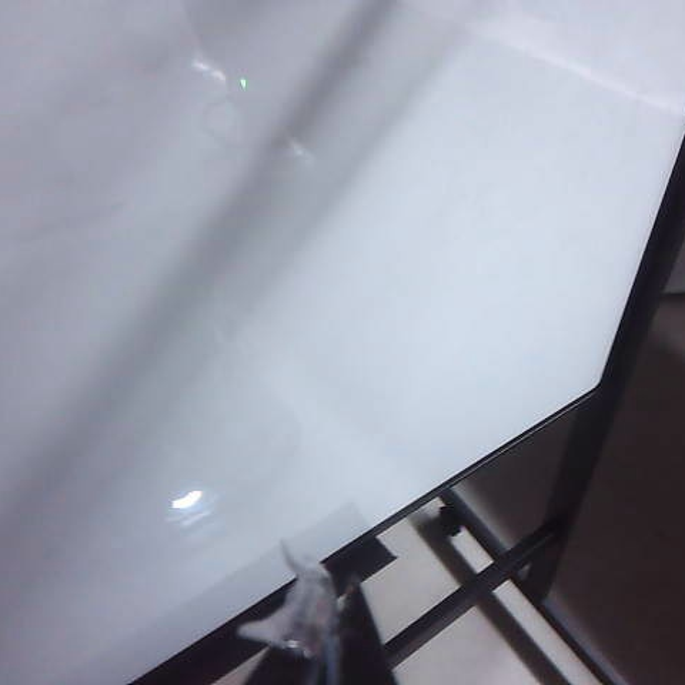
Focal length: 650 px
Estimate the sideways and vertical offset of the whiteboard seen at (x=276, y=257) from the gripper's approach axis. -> 5.8 cm to the left / 4.8 cm down
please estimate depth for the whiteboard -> 34.7 cm
